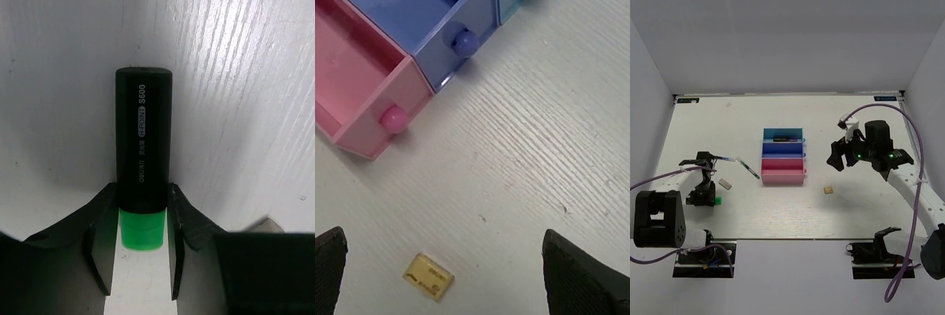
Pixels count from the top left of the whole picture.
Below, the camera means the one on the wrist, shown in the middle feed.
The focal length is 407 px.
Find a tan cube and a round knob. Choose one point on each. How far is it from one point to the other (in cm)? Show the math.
Tan cube: at (427, 277), depth ≈ 30.4 cm
Round knob: at (393, 118), depth ≈ 28.5 cm
Difference across the image ≈ 11.7 cm
Depth difference = 30.4 - 28.5 = 1.9 cm
Distance = √(difference across the image² + depth difference²) = √(11.7² + 1.9²) = 11.9 cm
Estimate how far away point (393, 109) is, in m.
0.284
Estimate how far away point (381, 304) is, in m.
0.319
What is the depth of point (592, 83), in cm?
31.0
